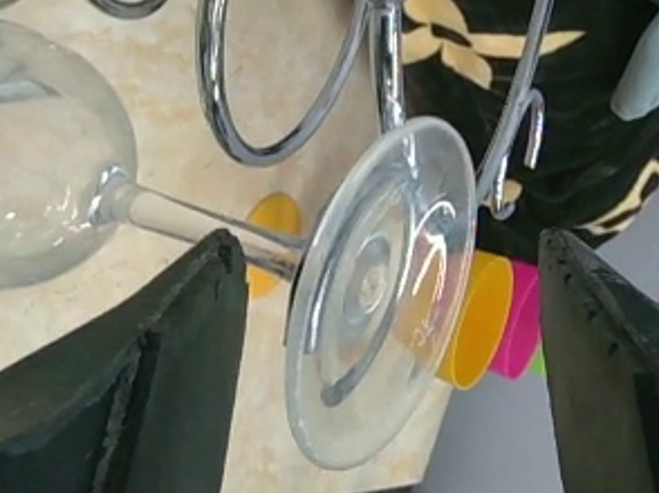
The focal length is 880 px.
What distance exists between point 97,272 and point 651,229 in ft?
2.486

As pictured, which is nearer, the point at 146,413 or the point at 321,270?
the point at 146,413

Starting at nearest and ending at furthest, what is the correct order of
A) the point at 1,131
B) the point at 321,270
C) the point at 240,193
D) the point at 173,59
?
the point at 321,270, the point at 1,131, the point at 173,59, the point at 240,193

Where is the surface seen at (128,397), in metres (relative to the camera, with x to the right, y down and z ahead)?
(-0.019, 0.014, 0.089)

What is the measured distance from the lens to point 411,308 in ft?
0.603

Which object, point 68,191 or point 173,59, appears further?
point 173,59

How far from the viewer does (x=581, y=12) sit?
0.533 meters

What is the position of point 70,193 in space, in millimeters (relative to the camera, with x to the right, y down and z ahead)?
(-62, -13, 213)

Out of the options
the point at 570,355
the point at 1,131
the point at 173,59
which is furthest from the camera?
the point at 173,59

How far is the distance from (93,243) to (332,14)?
0.412 metres

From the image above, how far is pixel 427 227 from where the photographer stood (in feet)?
0.588

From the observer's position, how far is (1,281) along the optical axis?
219 millimetres

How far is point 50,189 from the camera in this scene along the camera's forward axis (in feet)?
0.690

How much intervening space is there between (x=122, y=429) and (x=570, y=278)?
0.211ft

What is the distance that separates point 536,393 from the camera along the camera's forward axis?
1.061 meters

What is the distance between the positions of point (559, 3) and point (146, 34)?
0.803 ft

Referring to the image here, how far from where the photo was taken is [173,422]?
10.6cm

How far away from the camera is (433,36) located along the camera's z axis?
0.568 m

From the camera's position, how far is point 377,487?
3.091 ft

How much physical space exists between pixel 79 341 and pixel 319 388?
0.065 meters

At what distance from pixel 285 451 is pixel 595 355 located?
0.653 m

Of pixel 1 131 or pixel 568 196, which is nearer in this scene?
pixel 1 131

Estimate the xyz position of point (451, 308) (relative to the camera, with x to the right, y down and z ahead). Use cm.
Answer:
(2.7, 1.3, 19.3)
